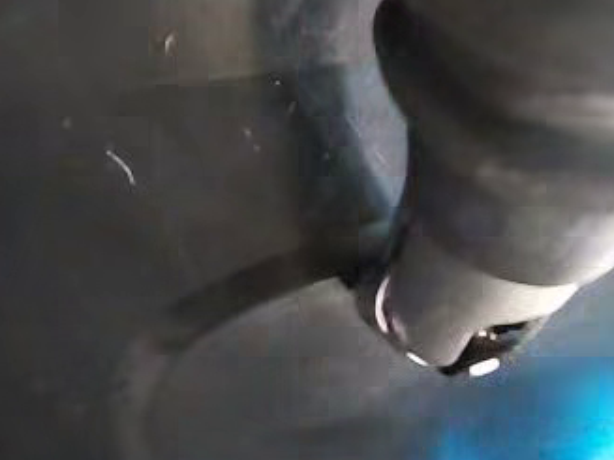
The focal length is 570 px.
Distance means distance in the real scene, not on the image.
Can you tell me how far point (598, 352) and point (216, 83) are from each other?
0.128 metres

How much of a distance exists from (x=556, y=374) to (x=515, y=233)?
10.1 centimetres

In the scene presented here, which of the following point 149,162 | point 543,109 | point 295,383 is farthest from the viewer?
point 295,383

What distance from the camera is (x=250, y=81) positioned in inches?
4.35

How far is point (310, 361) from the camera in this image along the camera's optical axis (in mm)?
139

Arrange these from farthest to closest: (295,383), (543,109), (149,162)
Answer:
(295,383) → (149,162) → (543,109)

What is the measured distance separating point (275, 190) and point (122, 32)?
43 mm

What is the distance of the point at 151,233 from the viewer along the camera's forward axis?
121mm

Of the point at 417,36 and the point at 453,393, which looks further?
the point at 453,393

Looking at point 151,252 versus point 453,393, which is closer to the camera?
point 151,252

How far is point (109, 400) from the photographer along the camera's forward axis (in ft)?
0.446

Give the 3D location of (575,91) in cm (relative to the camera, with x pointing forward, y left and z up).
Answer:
(6.0, -2.9, 1.5)

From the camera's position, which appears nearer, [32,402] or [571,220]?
[571,220]

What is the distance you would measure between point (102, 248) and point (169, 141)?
27 millimetres

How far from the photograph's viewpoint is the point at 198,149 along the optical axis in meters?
0.115

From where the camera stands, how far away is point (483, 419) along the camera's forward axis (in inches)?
6.31

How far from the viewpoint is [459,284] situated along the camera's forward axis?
0.283 feet

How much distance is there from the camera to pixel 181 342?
0.435ft

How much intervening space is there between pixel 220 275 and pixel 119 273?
0.021 metres

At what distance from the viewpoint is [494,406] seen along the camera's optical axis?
0.159 m

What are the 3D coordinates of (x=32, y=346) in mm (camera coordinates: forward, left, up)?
(128, 60, -25)

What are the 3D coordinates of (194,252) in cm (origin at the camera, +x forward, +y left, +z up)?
(12.3, 2.4, -0.4)

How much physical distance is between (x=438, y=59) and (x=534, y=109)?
0.045 feet
